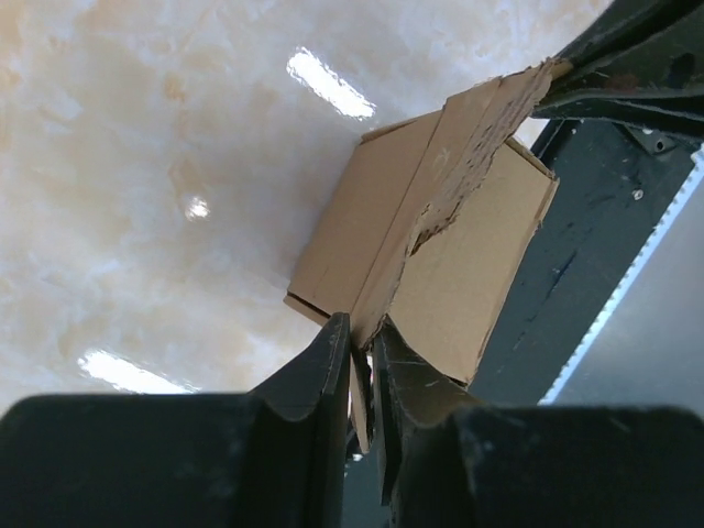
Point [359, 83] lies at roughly 10.5 inches from the camera.
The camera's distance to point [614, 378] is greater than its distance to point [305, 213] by 3.8 inches.
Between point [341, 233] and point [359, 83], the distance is 4.0 inches.
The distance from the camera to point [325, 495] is 2.6 inches.
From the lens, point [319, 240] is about 10.3 inches away.
